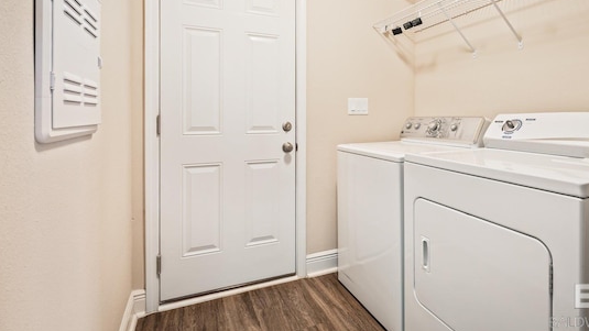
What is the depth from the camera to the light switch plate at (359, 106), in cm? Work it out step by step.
Edges: (347, 106), (368, 106)
Real size across the view ~ 15.8 cm
Apparent size = 368 - 347 = 21 px
Focal length ~ 320 px
Depth = focal length * real size / apparent size = 320 * 15.8 / 21 = 240.8 cm
